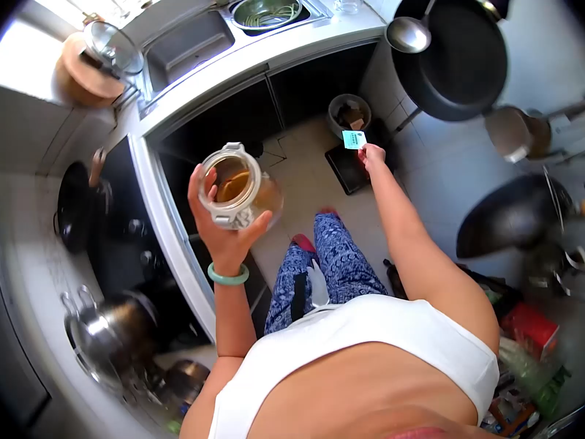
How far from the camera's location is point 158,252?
1.992 ft

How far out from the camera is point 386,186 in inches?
19.28

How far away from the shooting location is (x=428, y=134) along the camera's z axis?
0.754 metres

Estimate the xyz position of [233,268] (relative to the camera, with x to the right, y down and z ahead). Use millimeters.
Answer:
(-90, 74, 328)

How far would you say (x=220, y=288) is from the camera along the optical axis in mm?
339

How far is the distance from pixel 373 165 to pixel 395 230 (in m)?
0.207

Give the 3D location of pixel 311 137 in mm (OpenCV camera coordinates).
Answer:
(122, -536, 1398)

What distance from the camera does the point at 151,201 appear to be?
607mm

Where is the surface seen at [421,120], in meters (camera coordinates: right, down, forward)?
(0.540, -0.415, 0.764)

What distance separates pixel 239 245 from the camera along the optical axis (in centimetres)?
30.4

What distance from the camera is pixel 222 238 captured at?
300 millimetres

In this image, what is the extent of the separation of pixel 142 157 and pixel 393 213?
76.5cm

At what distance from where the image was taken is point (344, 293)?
0.525 m

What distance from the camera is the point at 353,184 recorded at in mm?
1391

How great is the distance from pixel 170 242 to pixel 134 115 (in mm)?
508

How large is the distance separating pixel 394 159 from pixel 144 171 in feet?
3.739
